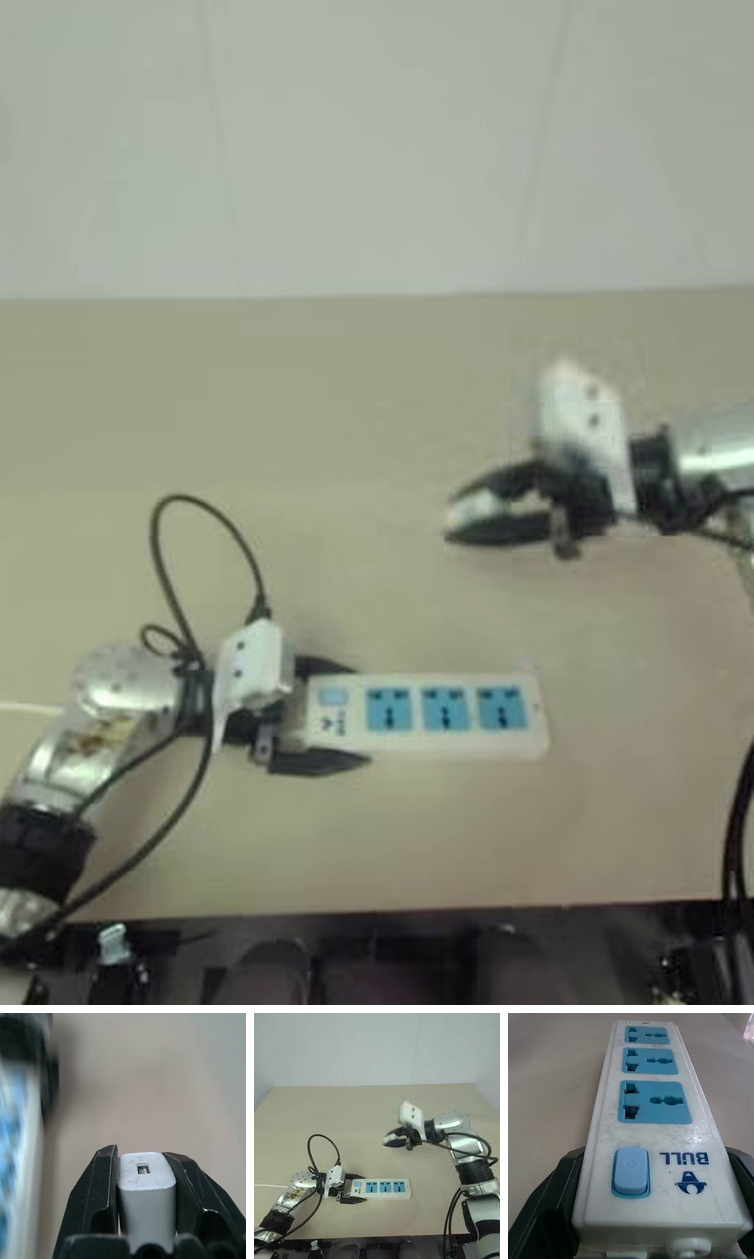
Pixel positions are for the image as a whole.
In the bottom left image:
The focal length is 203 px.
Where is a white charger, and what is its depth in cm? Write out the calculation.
Location: (146, 1192)
Edge pixels: (119, 1202), (175, 1202)
Apparent size = 175 - 119 = 56 px
Physical size: about 2.0 cm
Distance from the camera = focal length * physical size / apparent size = 203 * 2.0 / 56 = 7.2 cm
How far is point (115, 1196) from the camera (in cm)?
6.8
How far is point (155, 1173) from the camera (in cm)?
7.9
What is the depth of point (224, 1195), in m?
0.064
